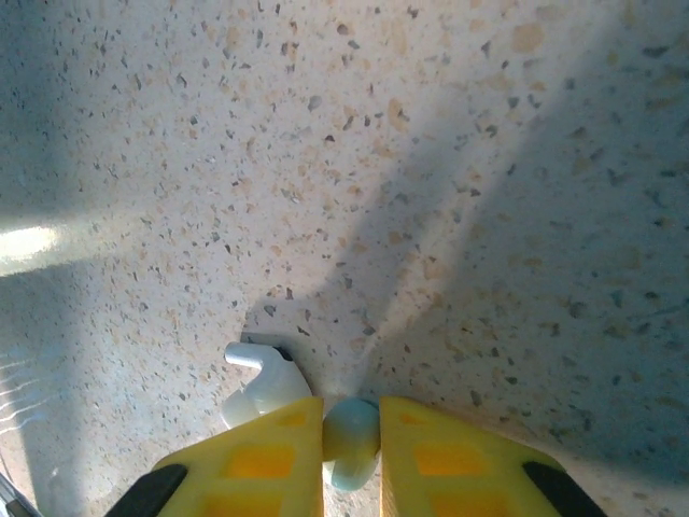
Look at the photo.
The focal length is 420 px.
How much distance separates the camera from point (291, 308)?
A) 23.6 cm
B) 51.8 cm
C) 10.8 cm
C
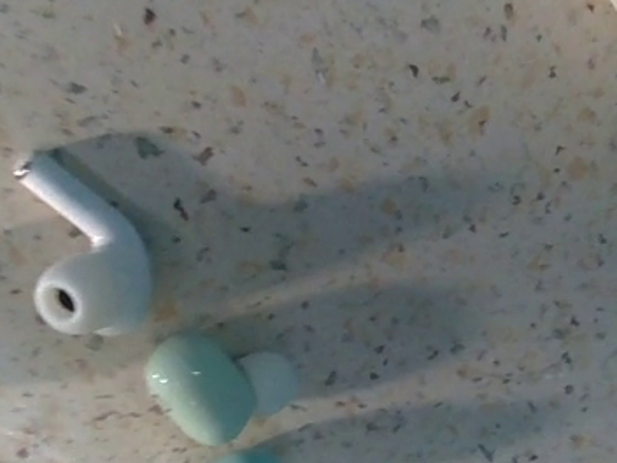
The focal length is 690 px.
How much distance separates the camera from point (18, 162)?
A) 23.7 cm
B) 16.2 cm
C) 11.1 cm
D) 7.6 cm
C
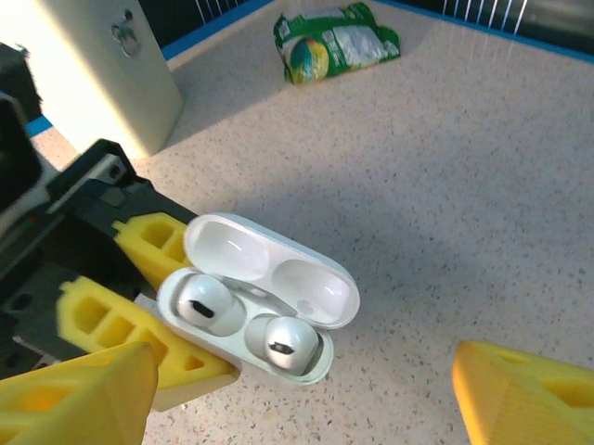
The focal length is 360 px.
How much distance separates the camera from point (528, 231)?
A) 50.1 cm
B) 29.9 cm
B
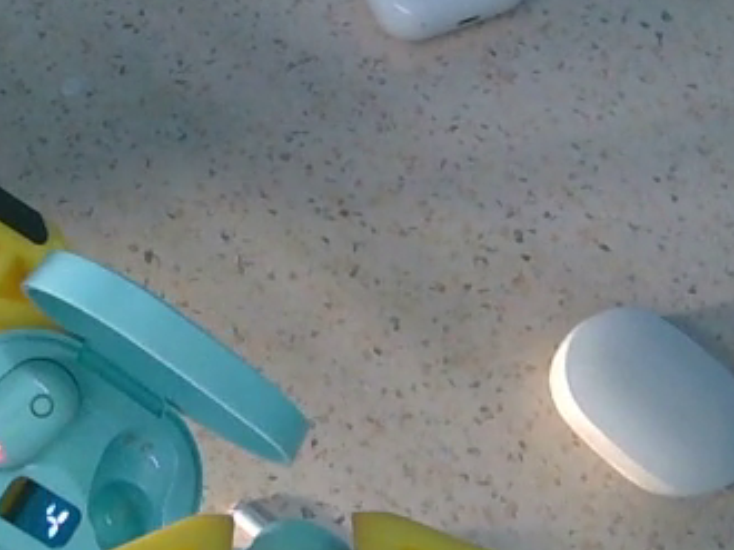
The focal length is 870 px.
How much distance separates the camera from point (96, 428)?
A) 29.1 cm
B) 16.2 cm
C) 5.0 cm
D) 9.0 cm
B
